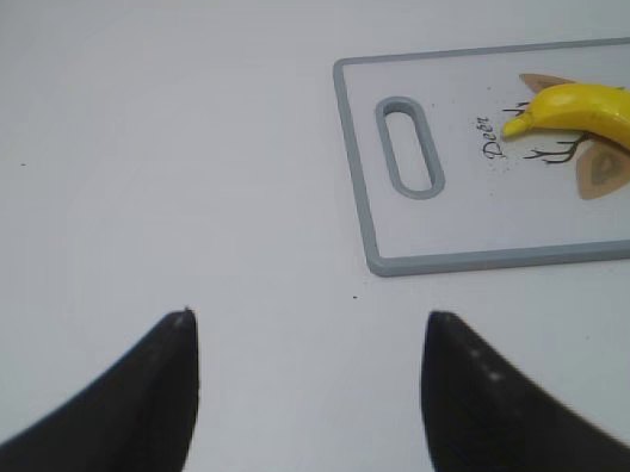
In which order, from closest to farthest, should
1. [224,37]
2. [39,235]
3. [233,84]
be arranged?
1. [39,235]
2. [233,84]
3. [224,37]

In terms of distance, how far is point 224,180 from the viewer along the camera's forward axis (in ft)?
1.459

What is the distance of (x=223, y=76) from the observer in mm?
516

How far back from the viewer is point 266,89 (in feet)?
1.655

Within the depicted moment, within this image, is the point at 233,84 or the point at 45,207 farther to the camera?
the point at 233,84

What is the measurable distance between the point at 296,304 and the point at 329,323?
0.025 meters

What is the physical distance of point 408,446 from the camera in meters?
0.331

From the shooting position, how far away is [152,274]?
0.396 metres

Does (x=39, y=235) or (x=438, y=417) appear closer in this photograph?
(x=438, y=417)

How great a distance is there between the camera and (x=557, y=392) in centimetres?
34.9

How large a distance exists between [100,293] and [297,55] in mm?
281

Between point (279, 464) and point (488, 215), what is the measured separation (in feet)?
0.710

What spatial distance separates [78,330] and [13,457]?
12.84 inches

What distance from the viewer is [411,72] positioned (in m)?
0.507

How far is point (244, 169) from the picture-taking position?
45.1cm

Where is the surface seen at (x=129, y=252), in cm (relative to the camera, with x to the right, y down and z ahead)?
(-12.9, 1.1, 40.7)

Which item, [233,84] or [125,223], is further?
[233,84]

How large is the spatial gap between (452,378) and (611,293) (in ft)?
1.085

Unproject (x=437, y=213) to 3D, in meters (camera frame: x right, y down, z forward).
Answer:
(0.086, -0.016, 0.416)

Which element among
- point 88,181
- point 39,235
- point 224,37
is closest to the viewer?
point 39,235

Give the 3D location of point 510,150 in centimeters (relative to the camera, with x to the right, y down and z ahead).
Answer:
(14.9, -6.5, 45.0)

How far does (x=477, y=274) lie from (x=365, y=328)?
8.7 centimetres

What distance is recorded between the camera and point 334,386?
35.1 centimetres
